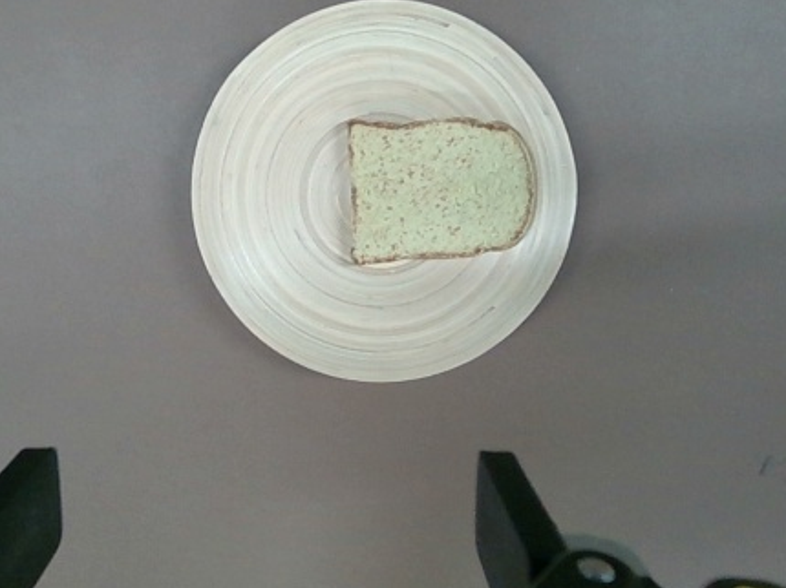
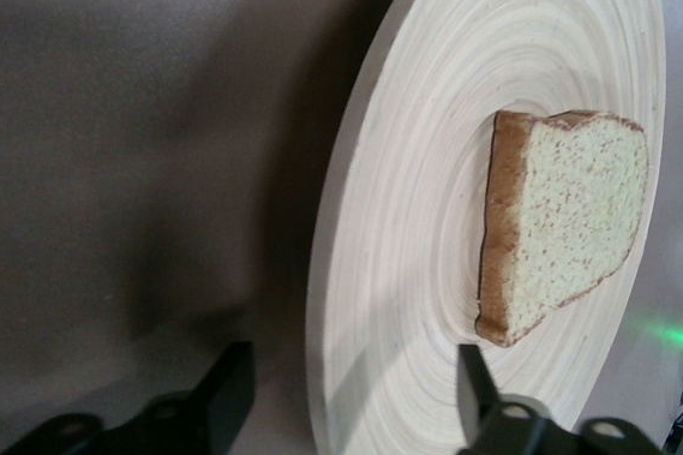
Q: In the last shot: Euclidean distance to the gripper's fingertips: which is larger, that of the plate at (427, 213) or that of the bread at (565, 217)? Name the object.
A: the bread
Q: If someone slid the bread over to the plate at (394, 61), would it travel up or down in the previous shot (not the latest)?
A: up
